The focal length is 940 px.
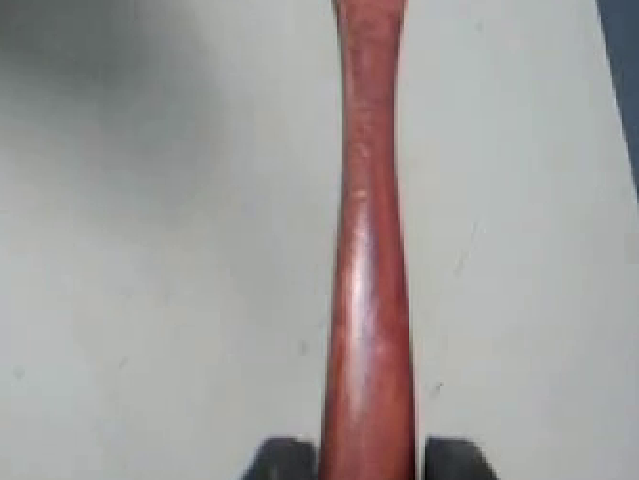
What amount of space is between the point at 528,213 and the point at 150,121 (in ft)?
0.663

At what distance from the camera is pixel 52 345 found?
0.857 ft

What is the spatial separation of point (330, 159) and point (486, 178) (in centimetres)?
9.4

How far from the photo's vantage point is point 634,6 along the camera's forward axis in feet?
2.035

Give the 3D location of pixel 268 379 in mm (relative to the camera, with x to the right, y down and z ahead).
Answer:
(-17, 47, 318)

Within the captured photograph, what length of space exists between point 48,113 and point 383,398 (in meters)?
0.173

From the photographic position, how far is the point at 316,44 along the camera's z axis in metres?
0.317

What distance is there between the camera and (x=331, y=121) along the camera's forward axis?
1.067 feet

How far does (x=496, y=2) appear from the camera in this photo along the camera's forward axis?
0.383m

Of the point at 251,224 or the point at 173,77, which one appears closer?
the point at 173,77

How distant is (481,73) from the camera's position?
0.381 meters

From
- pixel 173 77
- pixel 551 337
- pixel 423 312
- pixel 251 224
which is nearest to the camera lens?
pixel 173 77

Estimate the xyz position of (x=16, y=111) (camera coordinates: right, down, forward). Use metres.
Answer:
(-0.077, -0.033, 0.247)

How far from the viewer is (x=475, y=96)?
380 millimetres

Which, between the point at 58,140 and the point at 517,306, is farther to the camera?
the point at 517,306

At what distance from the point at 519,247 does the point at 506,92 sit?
0.069m

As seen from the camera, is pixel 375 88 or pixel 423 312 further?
pixel 423 312

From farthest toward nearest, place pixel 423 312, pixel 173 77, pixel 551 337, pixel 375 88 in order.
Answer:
pixel 551 337, pixel 423 312, pixel 173 77, pixel 375 88

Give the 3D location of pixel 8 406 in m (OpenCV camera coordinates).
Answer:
(-0.082, 0.044, 0.254)

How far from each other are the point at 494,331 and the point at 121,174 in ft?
0.656

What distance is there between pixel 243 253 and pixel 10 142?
0.084 metres

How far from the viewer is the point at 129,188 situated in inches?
10.73

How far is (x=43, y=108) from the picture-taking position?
25.2 centimetres
